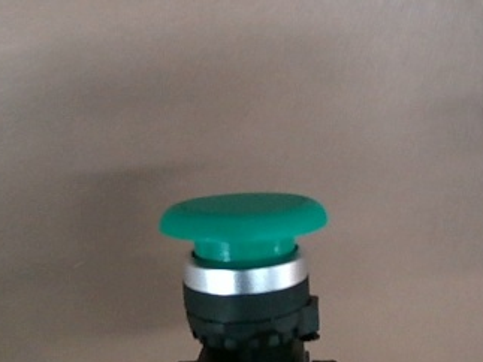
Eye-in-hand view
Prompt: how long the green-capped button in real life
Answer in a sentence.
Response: From one end to the other, the green-capped button is roughly 3.6 cm.

